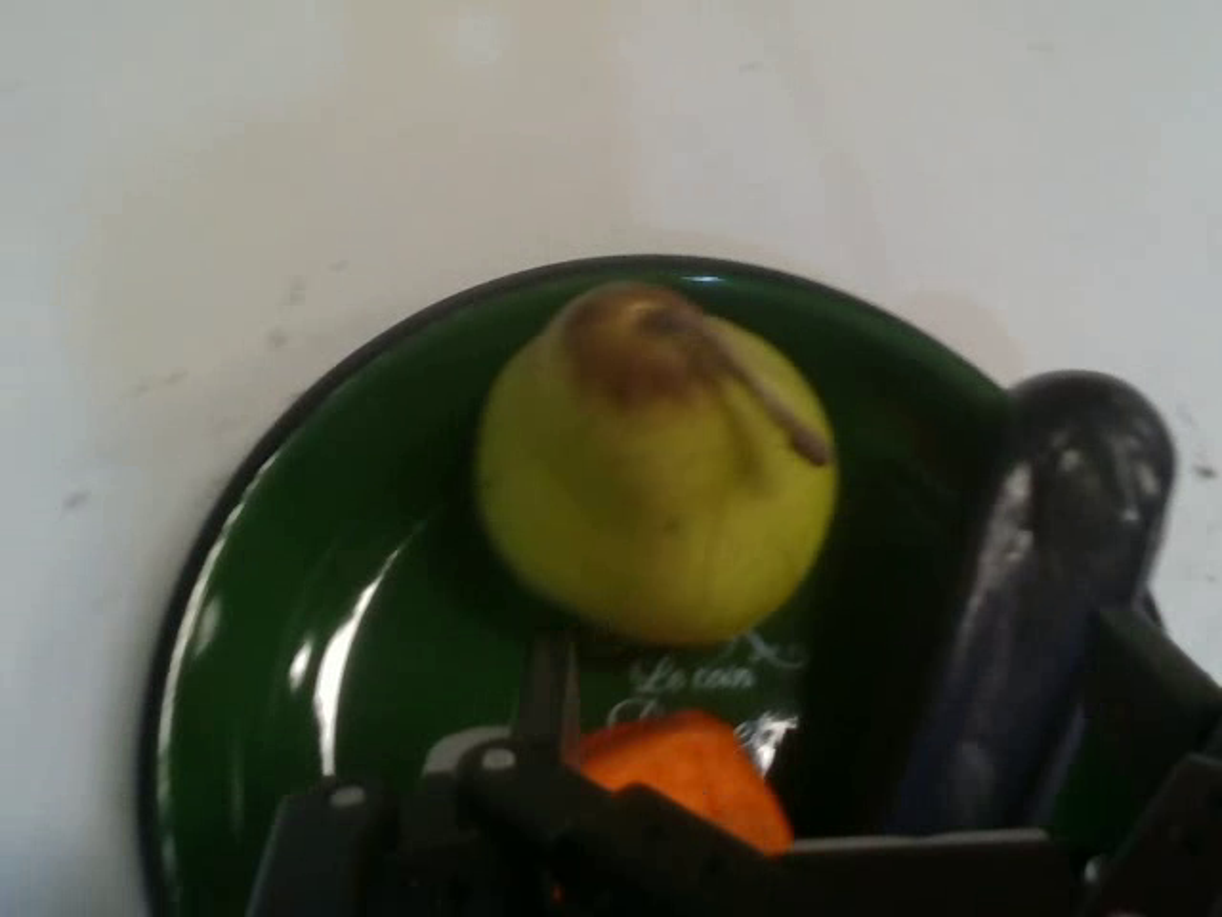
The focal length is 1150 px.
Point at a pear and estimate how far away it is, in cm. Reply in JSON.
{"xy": [655, 469], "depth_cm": 21.1}
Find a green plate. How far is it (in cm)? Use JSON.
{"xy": [346, 621], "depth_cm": 26.7}
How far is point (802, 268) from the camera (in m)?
0.318
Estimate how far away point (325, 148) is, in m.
0.309
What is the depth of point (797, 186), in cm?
32.6
